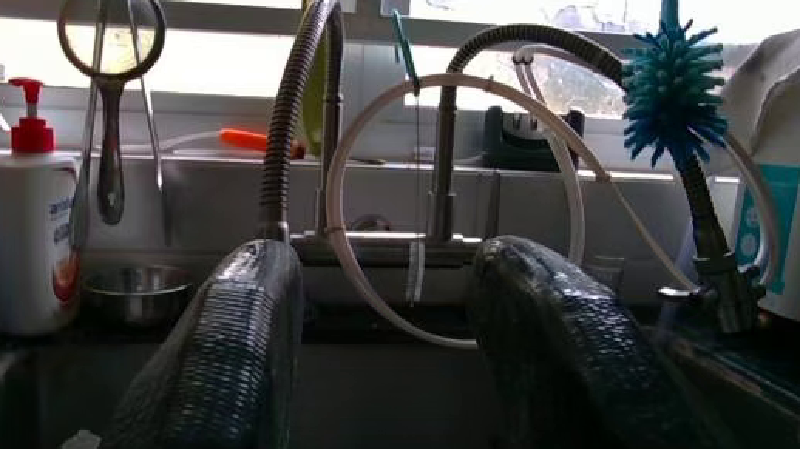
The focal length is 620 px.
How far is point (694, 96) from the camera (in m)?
0.373
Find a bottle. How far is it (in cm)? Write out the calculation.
Pixel: (33, 181)
Edge pixels: (30, 79), (35, 335)
Apparent span = √((35 - 30)² + (335 - 79)²) = 256 px
Actual span ≈ 19.4 cm
Depth = focal length · actual span / apparent span = 620 · 19.4 / 256 = 47.0 cm
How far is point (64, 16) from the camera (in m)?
0.503
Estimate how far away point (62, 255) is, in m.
0.476
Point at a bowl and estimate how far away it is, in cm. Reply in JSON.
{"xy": [125, 297], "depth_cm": 48.0}
